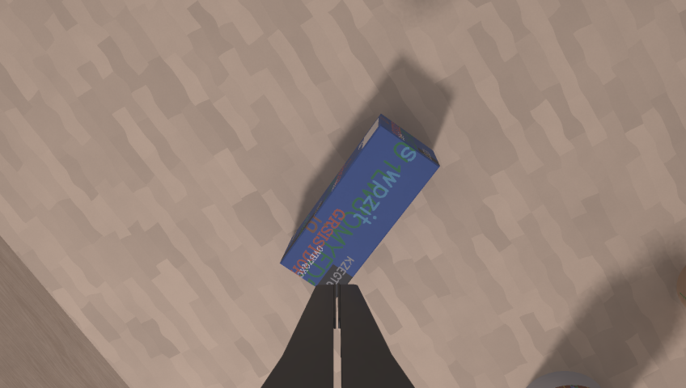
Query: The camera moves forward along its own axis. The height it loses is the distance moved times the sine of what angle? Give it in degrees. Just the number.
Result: 73
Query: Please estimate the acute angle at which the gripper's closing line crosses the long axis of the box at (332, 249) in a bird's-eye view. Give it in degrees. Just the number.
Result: 55
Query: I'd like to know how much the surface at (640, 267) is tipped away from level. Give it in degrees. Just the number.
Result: 0
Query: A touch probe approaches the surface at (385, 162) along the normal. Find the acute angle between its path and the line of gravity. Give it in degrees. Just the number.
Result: 0
